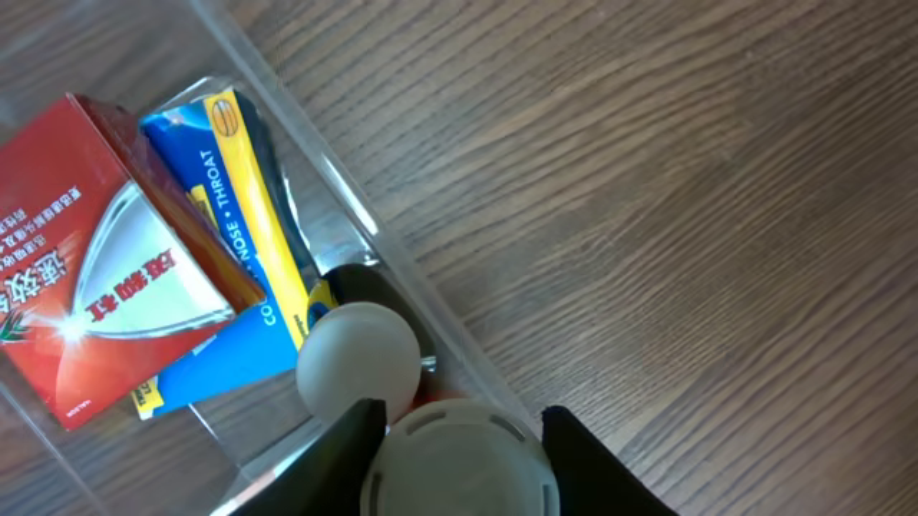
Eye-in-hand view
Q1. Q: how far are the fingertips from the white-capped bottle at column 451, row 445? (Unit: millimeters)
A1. 24 mm

